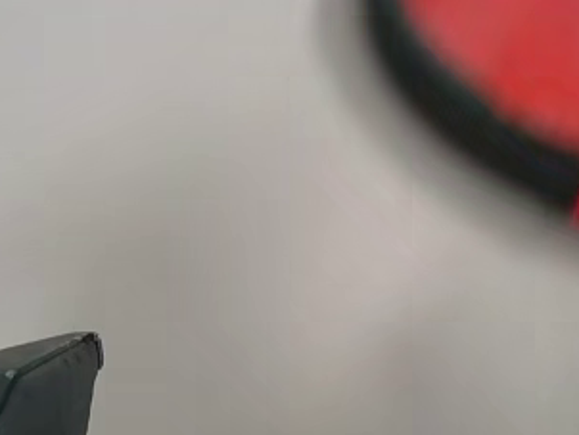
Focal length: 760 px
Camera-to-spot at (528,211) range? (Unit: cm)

Approx. 18.9 cm.

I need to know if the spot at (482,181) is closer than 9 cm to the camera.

Nope.

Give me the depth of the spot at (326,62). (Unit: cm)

Approx. 22.6 cm.

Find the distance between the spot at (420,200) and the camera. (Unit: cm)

Approx. 19.1 cm.

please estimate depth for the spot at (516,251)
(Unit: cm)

Approx. 17.9 cm.

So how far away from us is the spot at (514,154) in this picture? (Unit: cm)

Approx. 19.2 cm.

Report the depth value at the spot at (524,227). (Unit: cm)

Approx. 18.5 cm.

